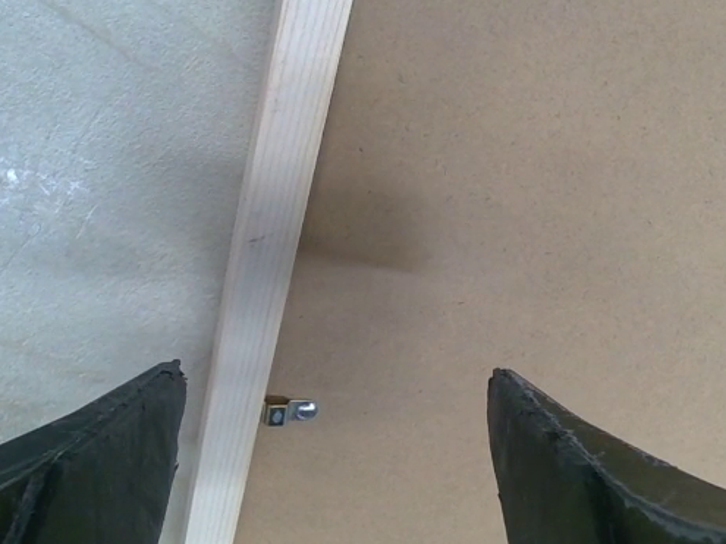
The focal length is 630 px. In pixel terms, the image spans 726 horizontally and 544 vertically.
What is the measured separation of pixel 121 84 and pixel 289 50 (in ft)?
0.14

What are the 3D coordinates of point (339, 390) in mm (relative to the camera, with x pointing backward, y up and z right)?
(-203, -38, -8)

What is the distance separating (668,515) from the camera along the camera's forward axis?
0.07 metres

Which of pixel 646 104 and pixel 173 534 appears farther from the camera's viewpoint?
pixel 173 534

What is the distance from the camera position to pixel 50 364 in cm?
18.0

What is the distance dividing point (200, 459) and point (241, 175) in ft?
0.32

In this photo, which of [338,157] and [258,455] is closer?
[338,157]

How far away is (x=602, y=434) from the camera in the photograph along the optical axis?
0.331 feet

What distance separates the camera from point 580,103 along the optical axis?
17.6 cm

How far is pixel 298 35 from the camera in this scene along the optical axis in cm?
15.4

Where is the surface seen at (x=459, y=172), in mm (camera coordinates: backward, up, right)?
(-178, 28, 27)

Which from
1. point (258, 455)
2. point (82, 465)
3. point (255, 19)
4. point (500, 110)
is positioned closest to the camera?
point (82, 465)

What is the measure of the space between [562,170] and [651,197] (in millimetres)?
33

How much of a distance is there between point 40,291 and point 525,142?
0.458 feet

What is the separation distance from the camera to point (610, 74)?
174 millimetres

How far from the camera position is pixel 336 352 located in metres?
0.20

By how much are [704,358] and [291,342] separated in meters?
0.15

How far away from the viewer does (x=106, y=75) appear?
0.492 feet

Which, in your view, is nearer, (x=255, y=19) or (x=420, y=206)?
(x=255, y=19)

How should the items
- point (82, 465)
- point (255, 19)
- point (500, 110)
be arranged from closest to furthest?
point (82, 465), point (255, 19), point (500, 110)

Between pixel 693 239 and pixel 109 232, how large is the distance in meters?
0.18

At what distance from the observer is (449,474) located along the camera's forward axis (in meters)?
0.23

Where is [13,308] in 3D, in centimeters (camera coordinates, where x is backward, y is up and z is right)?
(-17.1, -1.0, -9.5)
